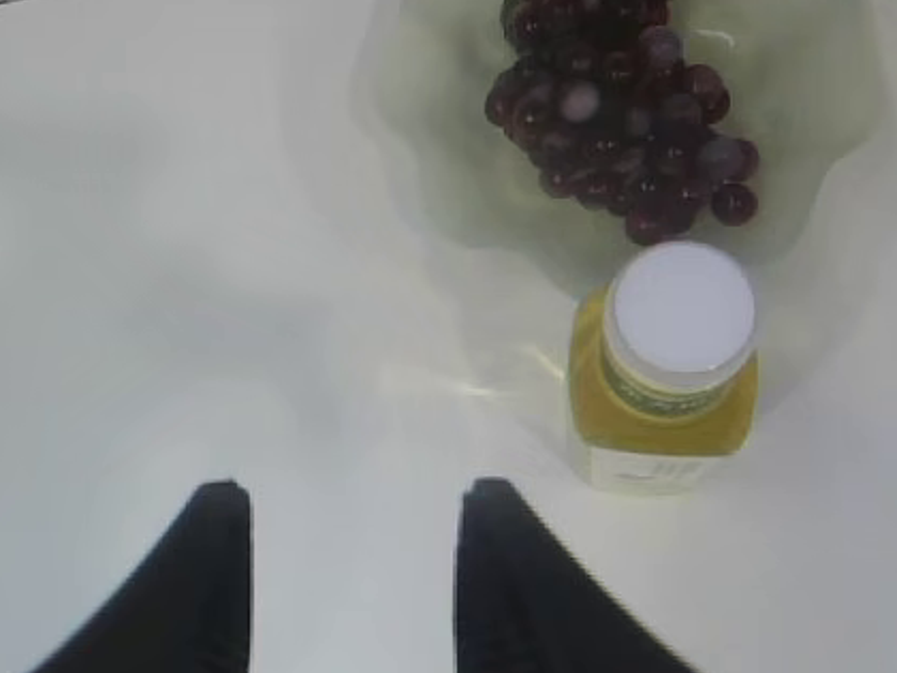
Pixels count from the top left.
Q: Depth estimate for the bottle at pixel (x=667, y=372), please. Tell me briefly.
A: 28.8 centimeters.
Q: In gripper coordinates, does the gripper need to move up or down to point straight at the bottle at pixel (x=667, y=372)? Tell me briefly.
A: Shift down.
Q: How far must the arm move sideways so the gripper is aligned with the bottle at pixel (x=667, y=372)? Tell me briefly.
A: Approximately 8.8 centimeters right.
